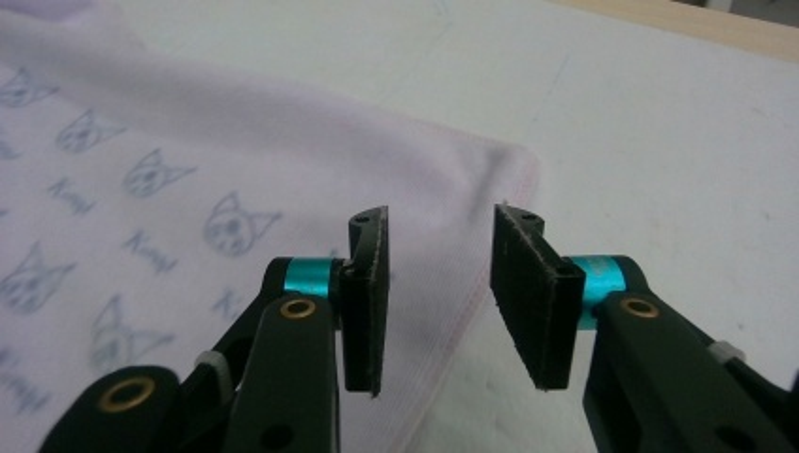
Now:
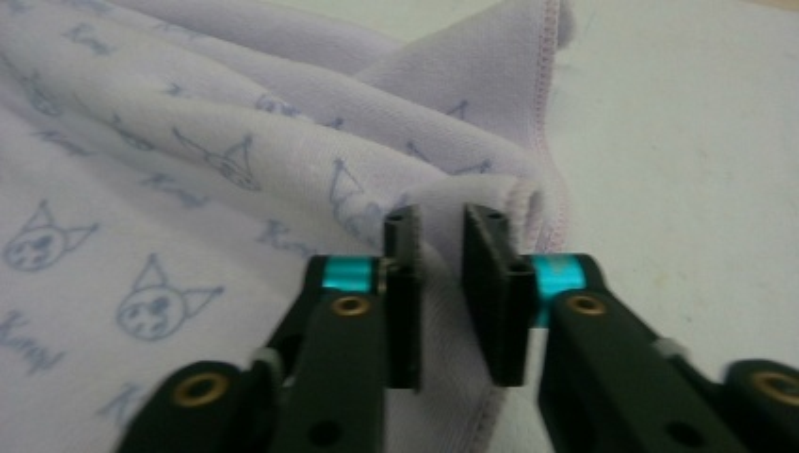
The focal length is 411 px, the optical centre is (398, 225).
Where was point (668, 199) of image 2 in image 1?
hidden
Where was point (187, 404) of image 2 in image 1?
on the gripper
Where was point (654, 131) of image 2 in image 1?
[609, 196]
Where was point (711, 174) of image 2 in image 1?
[658, 246]
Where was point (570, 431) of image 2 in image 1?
on the gripper
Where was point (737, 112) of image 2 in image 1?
[694, 175]
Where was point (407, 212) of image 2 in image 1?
moved
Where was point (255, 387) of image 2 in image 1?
on the gripper
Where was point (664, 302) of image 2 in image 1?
hidden
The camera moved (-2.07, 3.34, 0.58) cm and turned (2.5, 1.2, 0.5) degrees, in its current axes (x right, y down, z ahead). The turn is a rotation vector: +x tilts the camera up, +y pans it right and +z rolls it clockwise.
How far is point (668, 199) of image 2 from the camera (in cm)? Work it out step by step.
Match in image 1: hidden, so can't triangulate
Depth by eye ≈ 14.6 cm
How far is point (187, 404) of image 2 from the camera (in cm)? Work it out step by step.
Match in image 1: it moves with the camera, so can't triangulate
Depth by eye ≈ 5.5 cm
